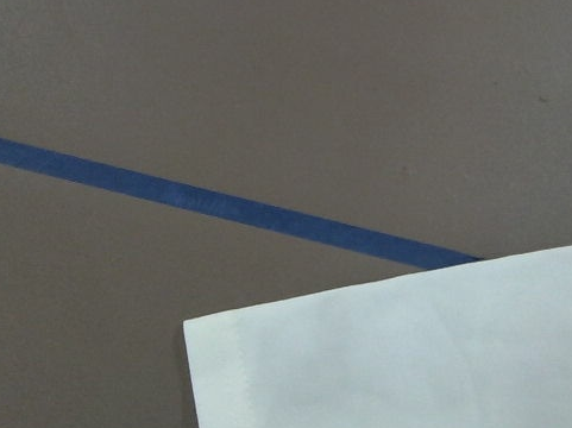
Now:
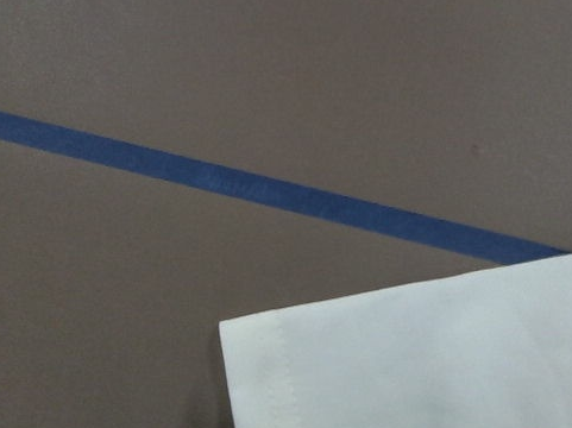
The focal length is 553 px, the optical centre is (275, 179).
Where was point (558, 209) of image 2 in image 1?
[473, 223]
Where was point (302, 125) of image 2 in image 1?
[257, 148]
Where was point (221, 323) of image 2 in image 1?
[185, 322]
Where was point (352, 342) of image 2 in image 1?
[297, 337]
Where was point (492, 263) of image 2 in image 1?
[417, 268]
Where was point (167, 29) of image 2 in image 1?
[137, 60]
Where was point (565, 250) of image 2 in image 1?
[477, 257]
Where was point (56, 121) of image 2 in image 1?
[38, 144]
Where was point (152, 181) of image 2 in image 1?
[125, 198]
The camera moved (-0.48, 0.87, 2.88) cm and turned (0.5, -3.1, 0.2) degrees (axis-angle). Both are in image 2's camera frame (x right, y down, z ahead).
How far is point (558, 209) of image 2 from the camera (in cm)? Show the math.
Same point in image 1: (473, 223)
Lens distortion: small
With the camera's turn undone = (473, 223) rotated by (-0.5, 3.1, -0.2) degrees = (508, 228)
Shift in x = 508 - 558 = -50 px
Pixels from centre = 508 - 275 = 233 px
Depth = (focal length * move right - pixels from centre * move ahead) / shift = (553 * (-0.48) - 233 * 2.88) / (-50) = (-265.44 - 671.04) / (-50) = -936.48 / (-50) = 18.7 cm
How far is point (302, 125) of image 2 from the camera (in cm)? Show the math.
Same point in image 1: (257, 148)
Lens distortion: small
With the camera's turn undone = (257, 148) rotated by (-0.5, 3.1, -0.2) degrees = (287, 153)
Shift in y = 153 - 125 = 28 px
Pixels from centre = 153 - 179 = -26 px
Depth = (focal length * move down - pixels from centre * move ahead) / shift = (553 * 0.87 - (-26) * 2.88) / 28 = (481.11 - (-74.88)) / 28 = 555.99 / 28 = 19.9 cm
